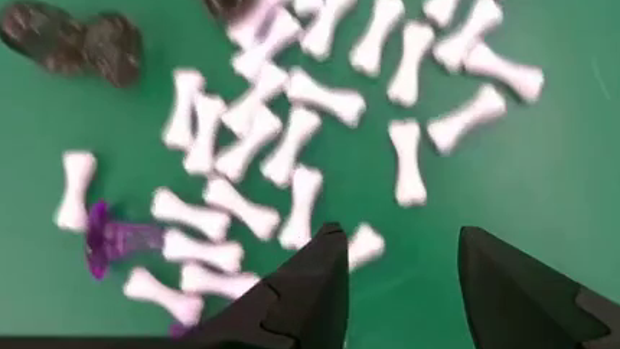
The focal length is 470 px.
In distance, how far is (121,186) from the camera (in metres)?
0.159

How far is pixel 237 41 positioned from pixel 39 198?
0.084 metres

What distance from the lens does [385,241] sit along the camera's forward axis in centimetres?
14.7

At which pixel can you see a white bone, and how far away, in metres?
(362, 247), 0.145 metres

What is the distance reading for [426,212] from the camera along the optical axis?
5.74 inches

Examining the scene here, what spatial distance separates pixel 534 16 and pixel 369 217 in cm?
8.4

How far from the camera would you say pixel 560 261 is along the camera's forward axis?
140mm

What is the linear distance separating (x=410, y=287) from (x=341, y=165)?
0.146 ft

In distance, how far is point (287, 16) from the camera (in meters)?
0.150

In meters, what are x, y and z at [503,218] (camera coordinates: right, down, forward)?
(0.061, 0.014, 0.143)

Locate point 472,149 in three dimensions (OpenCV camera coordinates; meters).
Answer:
(0.052, -0.008, 0.145)

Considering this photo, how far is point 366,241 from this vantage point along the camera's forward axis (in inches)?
5.73

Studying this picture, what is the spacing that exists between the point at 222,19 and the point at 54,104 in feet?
0.212

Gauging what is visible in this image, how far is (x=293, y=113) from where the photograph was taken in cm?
14.9

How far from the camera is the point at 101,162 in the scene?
0.161 meters
